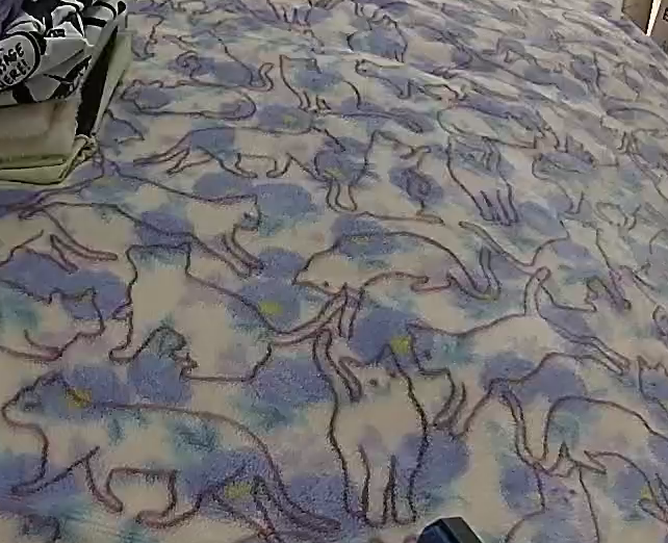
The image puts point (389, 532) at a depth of 27 centimetres.
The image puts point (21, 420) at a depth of 27 centimetres.
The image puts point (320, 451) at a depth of 29 centimetres.
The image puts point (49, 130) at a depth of 40 centimetres.
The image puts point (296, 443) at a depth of 30 centimetres.
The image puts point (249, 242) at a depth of 40 centimetres.
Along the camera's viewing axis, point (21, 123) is 39 centimetres out.
